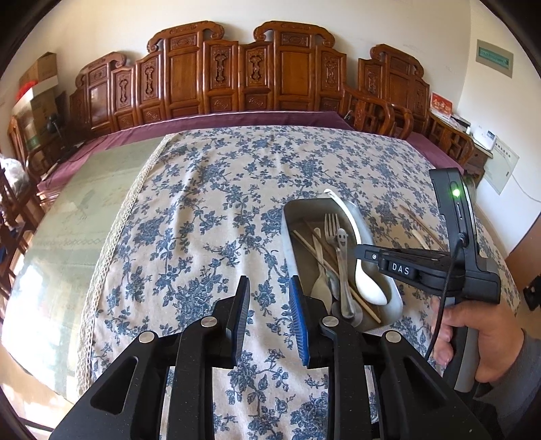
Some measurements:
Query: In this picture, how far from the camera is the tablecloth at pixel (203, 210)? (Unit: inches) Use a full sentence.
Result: The camera is separated from the tablecloth at pixel (203, 210) by 14.6 inches.
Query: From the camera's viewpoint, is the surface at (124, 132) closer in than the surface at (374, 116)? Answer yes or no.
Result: no
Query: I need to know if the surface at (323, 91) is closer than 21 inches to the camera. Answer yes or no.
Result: no
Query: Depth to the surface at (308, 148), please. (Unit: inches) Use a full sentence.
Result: The range from the camera to the surface at (308, 148) is 21.9 inches.
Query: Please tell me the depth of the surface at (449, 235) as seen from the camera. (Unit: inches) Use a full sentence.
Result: The distance between the lens and the surface at (449, 235) is 4.8 inches.
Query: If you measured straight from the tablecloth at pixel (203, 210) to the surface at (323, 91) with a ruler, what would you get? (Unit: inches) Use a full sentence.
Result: In the real scene, the tablecloth at pixel (203, 210) and the surface at (323, 91) are separated by 48.7 inches, point to point.
